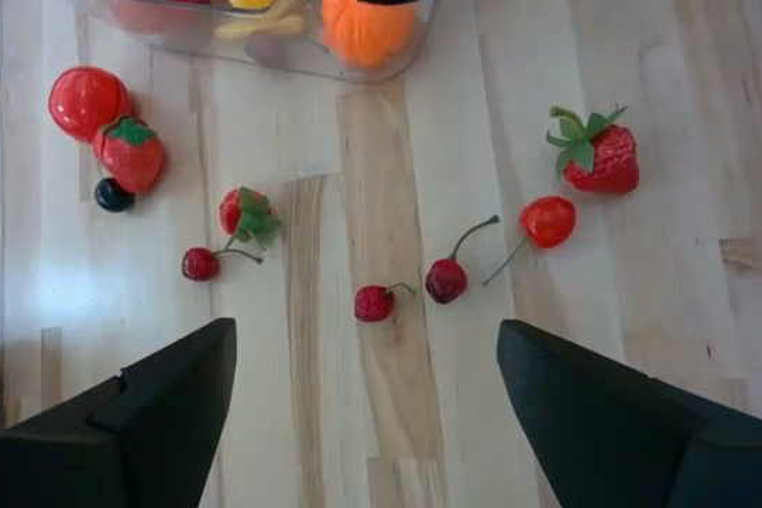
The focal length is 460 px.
Operator: If this photo were rotated 90 degrees counterclockwise, would the red tomato-like ball end up nearer the bottom or top?
Robot: Bottom
Operator: Hit the red tomato-like ball sideways toward the farthest side edge of the frame. Which way is that, left or right?
Robot: Right
